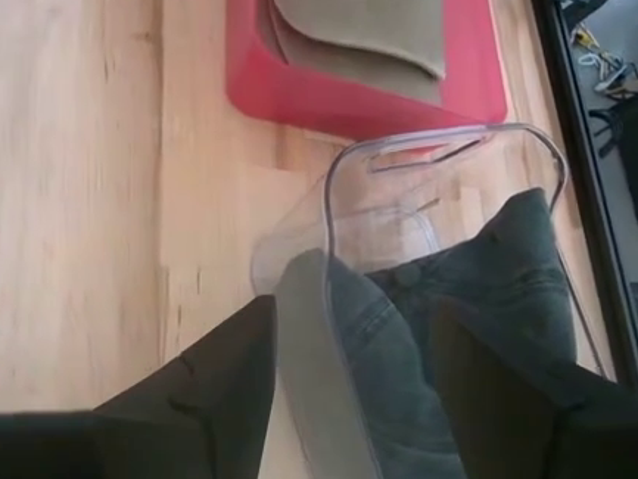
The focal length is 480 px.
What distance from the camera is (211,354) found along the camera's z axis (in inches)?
2.89

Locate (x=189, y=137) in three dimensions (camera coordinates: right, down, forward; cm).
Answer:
(-7.6, -5.9, 27.9)

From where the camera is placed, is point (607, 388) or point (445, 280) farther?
point (445, 280)

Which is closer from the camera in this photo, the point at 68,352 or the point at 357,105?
the point at 68,352

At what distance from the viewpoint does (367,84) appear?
0.270 meters

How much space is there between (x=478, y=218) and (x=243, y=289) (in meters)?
0.208

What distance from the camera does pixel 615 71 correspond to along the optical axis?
232.4 centimetres

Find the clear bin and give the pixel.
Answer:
(435, 142)

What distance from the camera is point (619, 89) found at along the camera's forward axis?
2.273m

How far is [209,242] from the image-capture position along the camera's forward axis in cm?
26.9

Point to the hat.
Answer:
(509, 283)

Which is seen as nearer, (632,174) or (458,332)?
(458,332)

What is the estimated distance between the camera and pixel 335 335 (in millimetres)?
201

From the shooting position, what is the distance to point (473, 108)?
338mm

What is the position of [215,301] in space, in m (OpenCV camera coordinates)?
(-0.057, 0.034, 0.262)

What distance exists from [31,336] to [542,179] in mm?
418

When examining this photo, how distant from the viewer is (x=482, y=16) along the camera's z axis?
0.353 meters

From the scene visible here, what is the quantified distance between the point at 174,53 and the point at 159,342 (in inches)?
6.74

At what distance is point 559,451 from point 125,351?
215 mm
